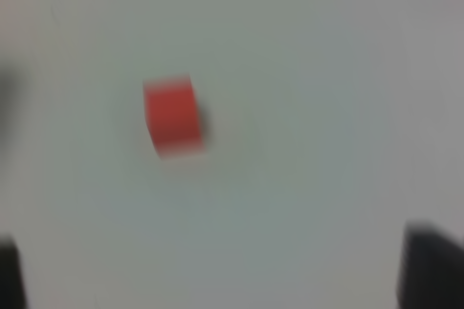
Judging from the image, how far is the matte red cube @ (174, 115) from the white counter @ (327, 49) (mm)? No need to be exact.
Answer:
Roughly 168 millimeters
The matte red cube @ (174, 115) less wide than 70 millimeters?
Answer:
Yes
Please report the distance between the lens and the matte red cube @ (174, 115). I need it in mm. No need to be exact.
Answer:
Roughly 391 millimeters
